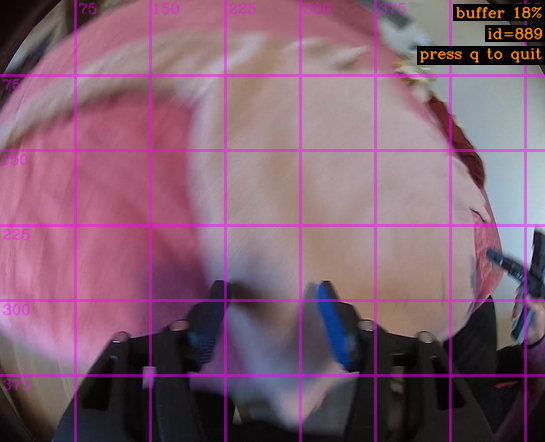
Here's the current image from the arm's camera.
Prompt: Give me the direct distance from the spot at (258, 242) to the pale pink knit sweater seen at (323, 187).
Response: That's roughly 8.4 cm.

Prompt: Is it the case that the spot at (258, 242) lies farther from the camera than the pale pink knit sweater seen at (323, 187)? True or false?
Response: false

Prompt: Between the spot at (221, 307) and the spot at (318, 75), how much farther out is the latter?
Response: 16.0 cm more distance.

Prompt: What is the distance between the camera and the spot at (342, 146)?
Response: It's 21.9 cm away.

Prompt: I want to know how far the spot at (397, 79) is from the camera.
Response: Roughly 49.5 cm.

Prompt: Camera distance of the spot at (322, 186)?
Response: It's roughly 19.3 cm from the lens.

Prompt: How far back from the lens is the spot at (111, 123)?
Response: 15.3 cm, roughly.

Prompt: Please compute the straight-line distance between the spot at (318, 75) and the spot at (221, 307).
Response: ~33.8 cm

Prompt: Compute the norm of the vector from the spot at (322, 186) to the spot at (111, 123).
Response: Just about 23.7 cm.

